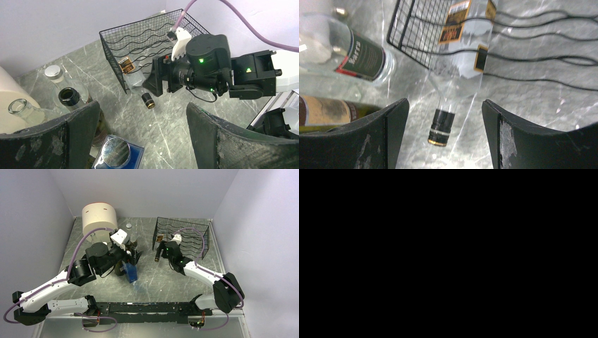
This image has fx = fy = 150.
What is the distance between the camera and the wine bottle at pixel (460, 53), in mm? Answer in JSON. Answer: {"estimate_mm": 216}
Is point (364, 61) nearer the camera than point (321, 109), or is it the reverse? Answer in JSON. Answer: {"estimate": "point (321, 109)"}
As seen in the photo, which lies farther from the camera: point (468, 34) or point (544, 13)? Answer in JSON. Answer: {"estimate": "point (544, 13)"}
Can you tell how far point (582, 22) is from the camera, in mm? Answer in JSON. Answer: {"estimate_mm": 242}
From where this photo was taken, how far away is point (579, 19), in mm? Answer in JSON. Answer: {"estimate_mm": 244}
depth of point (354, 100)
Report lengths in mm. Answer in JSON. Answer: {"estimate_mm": 363}
